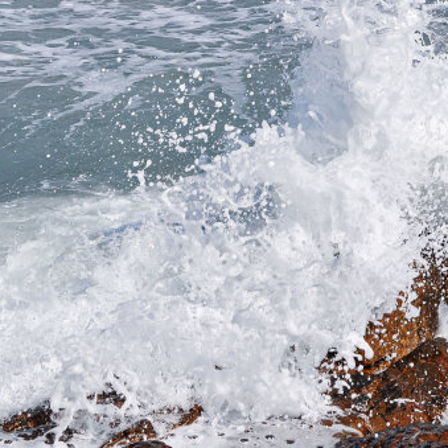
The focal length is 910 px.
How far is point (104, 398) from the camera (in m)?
4.117
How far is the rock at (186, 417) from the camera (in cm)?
404.7
